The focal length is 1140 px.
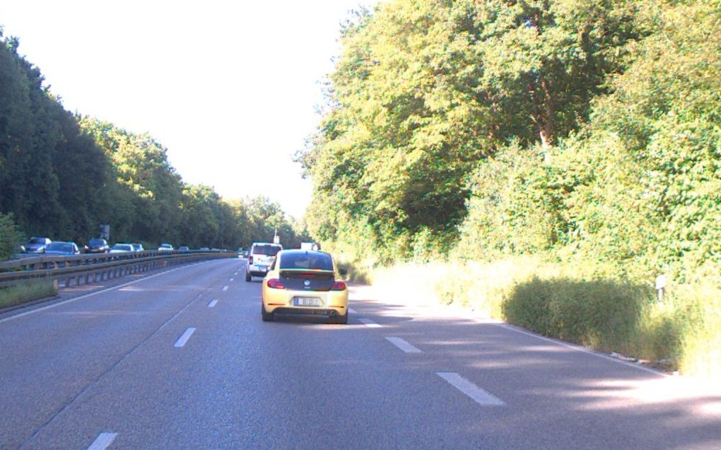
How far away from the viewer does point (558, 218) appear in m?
41.5

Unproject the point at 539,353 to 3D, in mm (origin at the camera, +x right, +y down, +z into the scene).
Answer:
(2760, 1902, 17839)

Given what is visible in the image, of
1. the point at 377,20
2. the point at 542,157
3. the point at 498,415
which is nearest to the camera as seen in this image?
the point at 498,415

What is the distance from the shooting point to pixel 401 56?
5323 cm

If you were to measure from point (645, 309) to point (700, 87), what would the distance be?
7.89 m

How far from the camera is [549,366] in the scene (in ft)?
51.8

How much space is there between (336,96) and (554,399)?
5503 centimetres

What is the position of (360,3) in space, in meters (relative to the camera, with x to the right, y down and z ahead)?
(0.01, -14.00, 76.28)

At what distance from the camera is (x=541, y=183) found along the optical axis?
42836 mm

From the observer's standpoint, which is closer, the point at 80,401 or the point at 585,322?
the point at 80,401

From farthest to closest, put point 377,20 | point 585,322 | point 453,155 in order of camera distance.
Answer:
point 377,20 > point 453,155 > point 585,322

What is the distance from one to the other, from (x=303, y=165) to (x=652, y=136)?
50.6 meters

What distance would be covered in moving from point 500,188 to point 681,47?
2093cm

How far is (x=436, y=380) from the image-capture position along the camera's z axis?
44.2 feet

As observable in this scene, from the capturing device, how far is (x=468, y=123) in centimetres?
5283

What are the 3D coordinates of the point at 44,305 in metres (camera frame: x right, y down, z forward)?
(-7.04, 1.72, 25.07)

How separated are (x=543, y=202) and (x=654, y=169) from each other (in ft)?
47.8

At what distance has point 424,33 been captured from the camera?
53.9 metres

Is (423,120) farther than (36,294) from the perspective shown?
Yes

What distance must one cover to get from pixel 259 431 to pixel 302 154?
220 feet

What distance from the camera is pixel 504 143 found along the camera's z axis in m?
53.9

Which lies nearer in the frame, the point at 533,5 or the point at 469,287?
the point at 469,287

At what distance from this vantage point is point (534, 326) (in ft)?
79.0
